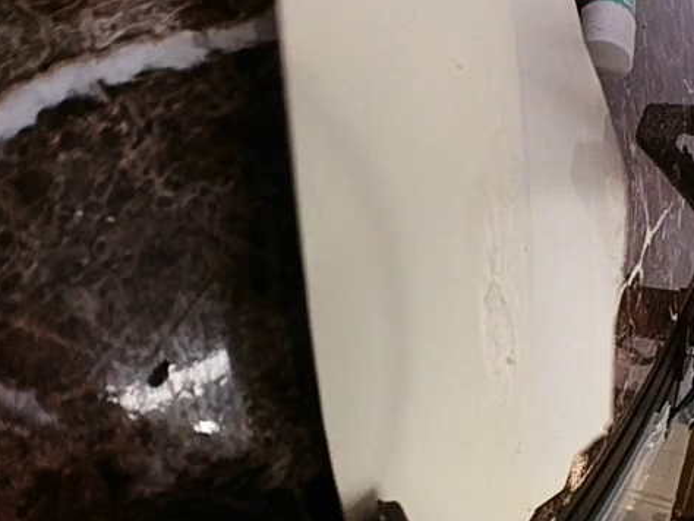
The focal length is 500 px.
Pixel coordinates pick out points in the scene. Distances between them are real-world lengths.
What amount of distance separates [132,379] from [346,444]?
0.046 metres

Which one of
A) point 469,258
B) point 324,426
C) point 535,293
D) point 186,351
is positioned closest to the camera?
point 186,351

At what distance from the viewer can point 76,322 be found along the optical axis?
6.1 centimetres

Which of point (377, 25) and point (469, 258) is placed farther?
point (469, 258)

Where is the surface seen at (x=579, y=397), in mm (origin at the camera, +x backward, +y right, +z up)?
(-196, 100, -59)

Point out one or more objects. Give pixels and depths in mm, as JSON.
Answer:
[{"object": "faint emblem", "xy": [498, 306], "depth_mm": 133}, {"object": "paper", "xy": [442, 489], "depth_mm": 123}]

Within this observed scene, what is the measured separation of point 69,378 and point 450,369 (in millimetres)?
87

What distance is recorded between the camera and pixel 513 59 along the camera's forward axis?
0.131m

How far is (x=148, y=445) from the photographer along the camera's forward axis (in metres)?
0.070

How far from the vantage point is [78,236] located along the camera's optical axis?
61 millimetres

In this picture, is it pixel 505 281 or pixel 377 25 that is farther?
pixel 505 281

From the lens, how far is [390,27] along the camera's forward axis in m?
0.095

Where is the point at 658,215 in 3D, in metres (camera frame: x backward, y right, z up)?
(-0.297, 0.212, 0.030)

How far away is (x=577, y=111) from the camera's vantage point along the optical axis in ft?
0.549

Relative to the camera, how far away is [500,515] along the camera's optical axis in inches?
6.06

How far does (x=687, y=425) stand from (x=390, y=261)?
0.728 m

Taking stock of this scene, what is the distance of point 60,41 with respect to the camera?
5.5 cm
